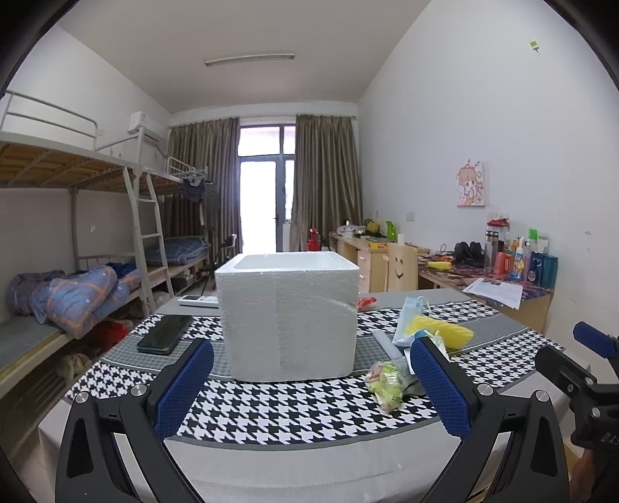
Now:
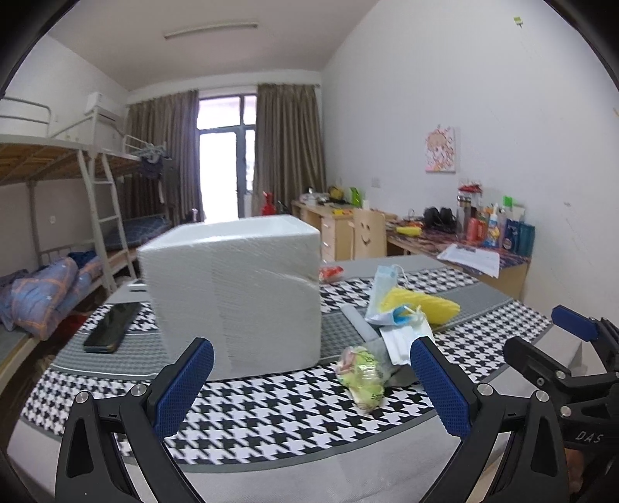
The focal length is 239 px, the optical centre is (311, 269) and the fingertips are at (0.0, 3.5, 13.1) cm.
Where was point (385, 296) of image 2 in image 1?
[410, 323]
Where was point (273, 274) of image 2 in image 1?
[323, 299]
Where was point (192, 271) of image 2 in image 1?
[260, 292]
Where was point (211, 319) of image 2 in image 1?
[270, 332]
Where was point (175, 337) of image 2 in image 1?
[238, 346]
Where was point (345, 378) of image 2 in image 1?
[372, 385]
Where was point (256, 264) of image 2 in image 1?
[311, 290]
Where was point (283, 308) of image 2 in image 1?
[329, 326]
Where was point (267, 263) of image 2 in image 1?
[319, 290]
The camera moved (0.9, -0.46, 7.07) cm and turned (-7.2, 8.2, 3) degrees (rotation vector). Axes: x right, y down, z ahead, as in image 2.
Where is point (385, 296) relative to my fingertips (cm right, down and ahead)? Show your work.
In image 1: (410, 323)
Lens distortion: too large to triangulate
Depth ~ 34.2 cm
Right of the camera ~ 11.0 cm
Down from the camera ~ 4.1 cm
From the fingertips = (right, down, depth) - fingertips = (11.0, 4.1, 34.2) - (0.0, 3.5, 13.1) = (11.0, 0.6, 21.1) cm
Would the fingertips close on that exact spot? no
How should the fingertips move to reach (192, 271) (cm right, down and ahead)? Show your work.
In image 1: (260, 292)
Lens distortion: too large to triangulate
Depth ~ 19.4 cm
Right of the camera ~ -10.6 cm
Down from the camera ~ 0.1 cm
From the fingertips = (right, down, depth) - fingertips = (-10.6, 0.1, 19.4) - (0.0, 3.5, 13.1) = (-10.6, -3.4, 6.3) cm
Would the fingertips close on that exact spot? no
